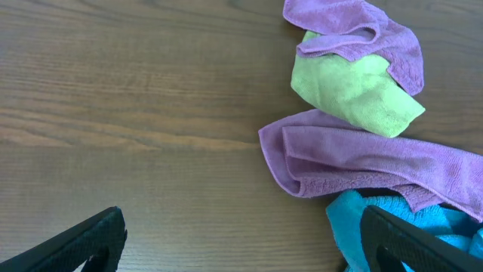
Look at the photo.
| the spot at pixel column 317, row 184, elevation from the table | 0.046 m |
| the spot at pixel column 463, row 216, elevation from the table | 0.018 m |
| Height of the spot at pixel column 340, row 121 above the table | 0.020 m |
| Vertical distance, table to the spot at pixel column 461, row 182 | 0.028 m |
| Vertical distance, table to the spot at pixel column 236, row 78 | 0.000 m |
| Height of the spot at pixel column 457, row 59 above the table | 0.000 m |
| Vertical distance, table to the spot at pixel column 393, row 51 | 0.041 m |
